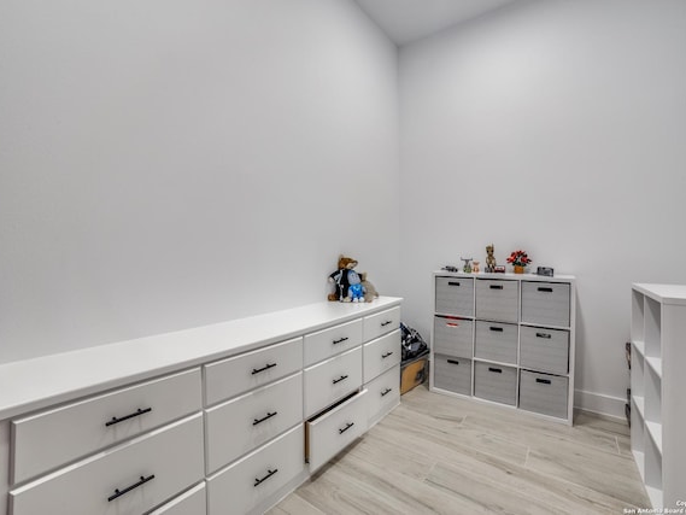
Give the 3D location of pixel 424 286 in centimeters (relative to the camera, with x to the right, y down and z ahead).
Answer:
(77, 27, 321)

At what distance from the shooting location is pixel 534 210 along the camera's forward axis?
2650mm

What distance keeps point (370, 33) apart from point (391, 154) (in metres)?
1.04

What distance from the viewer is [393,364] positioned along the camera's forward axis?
247 cm

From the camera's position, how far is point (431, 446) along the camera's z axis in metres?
2.02

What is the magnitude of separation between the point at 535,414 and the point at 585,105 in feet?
7.28

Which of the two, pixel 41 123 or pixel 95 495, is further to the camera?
pixel 41 123

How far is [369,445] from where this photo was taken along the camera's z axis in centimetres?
203

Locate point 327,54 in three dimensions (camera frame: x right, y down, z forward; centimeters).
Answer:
(-11, -148, 250)

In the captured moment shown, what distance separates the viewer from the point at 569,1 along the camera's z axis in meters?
2.52

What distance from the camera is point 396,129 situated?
3325mm

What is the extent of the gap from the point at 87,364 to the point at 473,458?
1.91 meters

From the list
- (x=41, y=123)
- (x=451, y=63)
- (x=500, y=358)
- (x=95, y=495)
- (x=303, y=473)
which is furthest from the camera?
(x=451, y=63)

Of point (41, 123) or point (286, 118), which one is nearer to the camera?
point (41, 123)

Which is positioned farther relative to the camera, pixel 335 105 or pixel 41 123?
pixel 335 105

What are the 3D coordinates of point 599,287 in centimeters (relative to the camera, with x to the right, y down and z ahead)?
(183, 22, 244)

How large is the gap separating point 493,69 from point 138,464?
3.40 meters

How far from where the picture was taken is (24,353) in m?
1.20

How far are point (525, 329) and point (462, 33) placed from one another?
99.6 inches

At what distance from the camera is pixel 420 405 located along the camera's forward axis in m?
2.55

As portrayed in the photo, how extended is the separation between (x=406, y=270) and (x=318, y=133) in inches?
61.5

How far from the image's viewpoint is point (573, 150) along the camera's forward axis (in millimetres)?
2505

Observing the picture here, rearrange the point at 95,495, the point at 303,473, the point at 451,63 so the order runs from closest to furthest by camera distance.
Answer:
the point at 95,495 < the point at 303,473 < the point at 451,63
